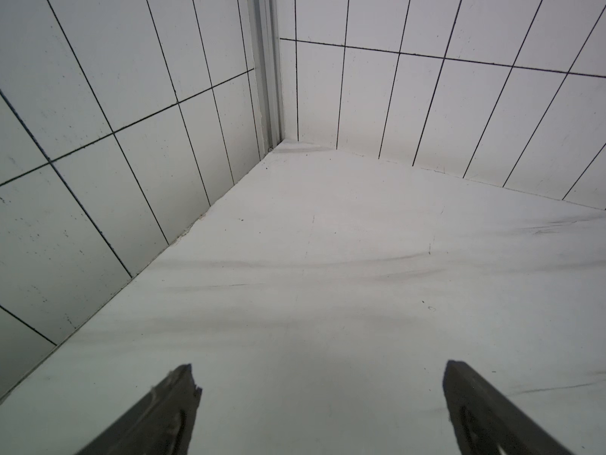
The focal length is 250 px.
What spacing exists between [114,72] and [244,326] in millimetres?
238

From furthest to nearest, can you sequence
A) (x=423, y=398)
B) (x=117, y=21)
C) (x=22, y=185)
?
(x=117, y=21) > (x=22, y=185) > (x=423, y=398)

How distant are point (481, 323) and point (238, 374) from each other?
199 millimetres

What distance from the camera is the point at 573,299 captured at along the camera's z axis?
223 millimetres

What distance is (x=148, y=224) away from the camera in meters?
0.298

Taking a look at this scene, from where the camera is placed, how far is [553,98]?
0.297m

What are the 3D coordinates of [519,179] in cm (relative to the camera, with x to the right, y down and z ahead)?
(31.5, -6.5, 35.6)

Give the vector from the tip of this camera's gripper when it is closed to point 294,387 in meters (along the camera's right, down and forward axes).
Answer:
(-0.009, 0.054, 0.083)

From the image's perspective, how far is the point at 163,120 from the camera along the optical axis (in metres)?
0.287

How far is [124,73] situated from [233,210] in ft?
0.514

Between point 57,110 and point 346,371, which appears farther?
point 57,110

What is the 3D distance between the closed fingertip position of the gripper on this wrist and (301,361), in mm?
104

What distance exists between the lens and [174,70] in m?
0.284

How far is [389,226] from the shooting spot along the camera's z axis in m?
0.293

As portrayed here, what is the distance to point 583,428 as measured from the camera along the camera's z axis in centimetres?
15.8

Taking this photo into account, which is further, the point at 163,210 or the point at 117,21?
the point at 163,210

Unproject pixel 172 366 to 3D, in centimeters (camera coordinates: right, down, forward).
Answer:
(-9.4, 9.4, 18.8)

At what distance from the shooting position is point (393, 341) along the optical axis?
20.0cm

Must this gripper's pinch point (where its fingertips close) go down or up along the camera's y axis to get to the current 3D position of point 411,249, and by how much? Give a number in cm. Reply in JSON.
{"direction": "up", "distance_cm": 2.9}

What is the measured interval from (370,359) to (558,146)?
0.365m

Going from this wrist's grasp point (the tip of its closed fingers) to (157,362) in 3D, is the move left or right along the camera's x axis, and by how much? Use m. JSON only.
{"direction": "left", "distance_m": 0.110}

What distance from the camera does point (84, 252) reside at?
24.6cm

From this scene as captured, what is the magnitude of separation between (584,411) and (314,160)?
36.6cm

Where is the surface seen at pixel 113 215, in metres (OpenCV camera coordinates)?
(-0.188, -0.011, 0.262)

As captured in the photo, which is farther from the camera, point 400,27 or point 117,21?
point 400,27

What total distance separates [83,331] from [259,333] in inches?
5.56

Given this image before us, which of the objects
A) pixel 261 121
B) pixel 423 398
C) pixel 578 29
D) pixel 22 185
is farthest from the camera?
pixel 261 121
